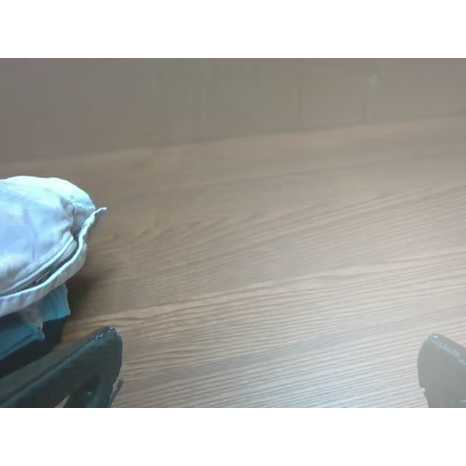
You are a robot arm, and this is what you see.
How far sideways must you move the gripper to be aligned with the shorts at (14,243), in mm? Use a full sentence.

To be in line with the shorts at (14,243), the fingertips should slide 155 mm to the left.

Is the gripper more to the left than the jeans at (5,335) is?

No

